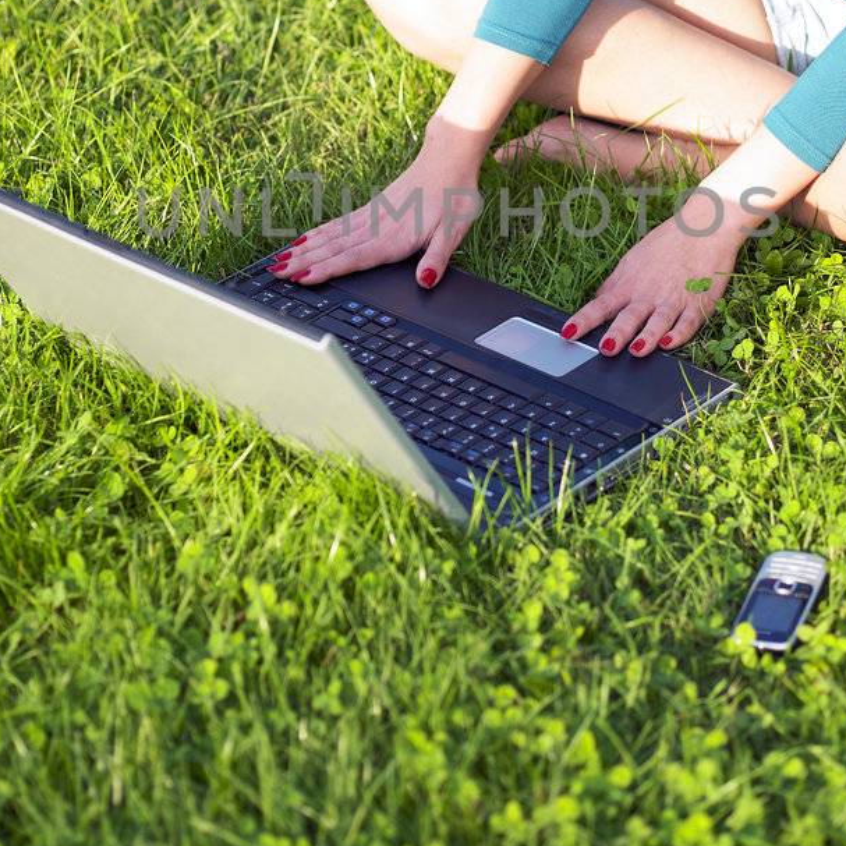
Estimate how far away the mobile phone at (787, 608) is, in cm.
241.8
